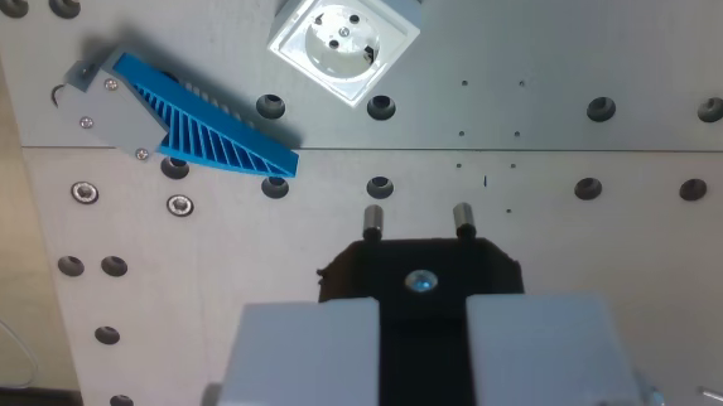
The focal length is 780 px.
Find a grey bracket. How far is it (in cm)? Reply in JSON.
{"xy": [96, 100], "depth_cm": 43.5}
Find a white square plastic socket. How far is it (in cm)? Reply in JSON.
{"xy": [348, 22], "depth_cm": 42.2}
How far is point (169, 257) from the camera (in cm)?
54.1
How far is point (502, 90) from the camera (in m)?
0.482
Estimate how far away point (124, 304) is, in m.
0.562
